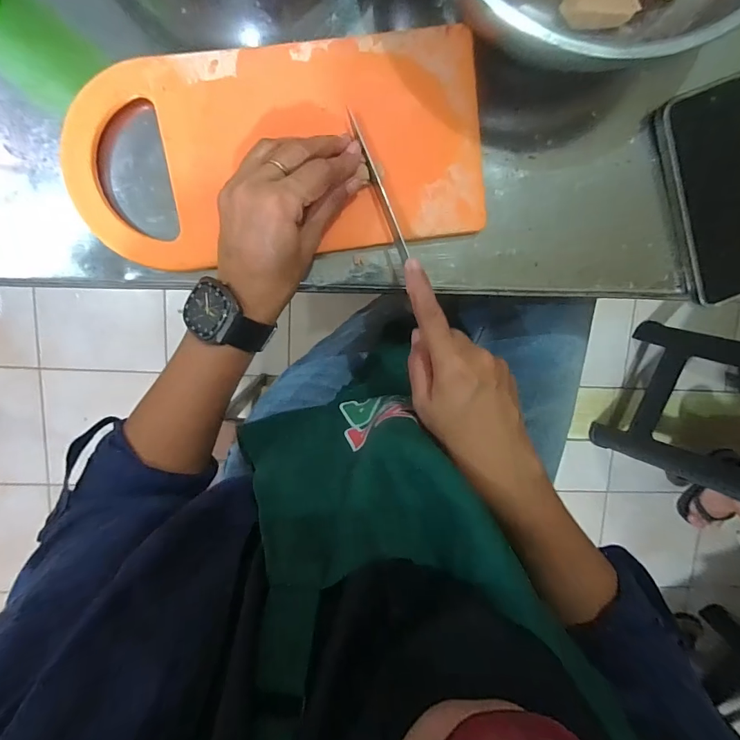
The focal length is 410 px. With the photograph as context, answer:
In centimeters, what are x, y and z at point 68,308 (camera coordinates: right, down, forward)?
(-72.3, -14.9, 98.6)

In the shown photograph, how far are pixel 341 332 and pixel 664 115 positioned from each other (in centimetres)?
36.6

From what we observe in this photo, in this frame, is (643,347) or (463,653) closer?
(463,653)

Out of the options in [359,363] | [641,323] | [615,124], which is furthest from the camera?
[641,323]

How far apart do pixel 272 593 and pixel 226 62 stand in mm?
345

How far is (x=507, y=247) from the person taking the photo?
0.336m

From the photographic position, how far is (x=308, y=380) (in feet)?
1.568

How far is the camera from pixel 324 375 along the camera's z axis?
475 mm

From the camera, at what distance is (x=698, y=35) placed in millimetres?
243

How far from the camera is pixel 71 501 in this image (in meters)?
0.302

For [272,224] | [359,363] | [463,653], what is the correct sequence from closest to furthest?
1. [463,653]
2. [272,224]
3. [359,363]

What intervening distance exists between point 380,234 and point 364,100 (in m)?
0.095

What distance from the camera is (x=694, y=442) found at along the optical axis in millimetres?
1126

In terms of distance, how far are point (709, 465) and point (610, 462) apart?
331 millimetres

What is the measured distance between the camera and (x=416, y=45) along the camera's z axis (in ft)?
0.977

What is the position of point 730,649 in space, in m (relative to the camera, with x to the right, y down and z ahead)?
(1.055, 0.817, 1.202)

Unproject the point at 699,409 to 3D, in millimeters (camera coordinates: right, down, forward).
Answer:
(907, 108, 1131)

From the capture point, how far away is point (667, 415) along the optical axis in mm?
1170

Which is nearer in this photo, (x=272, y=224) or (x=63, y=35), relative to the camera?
(x=272, y=224)

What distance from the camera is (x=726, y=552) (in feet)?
3.767

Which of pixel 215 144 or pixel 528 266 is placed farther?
pixel 528 266

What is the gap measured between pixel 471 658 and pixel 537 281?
0.277 meters

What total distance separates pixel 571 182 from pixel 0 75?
18.23 inches
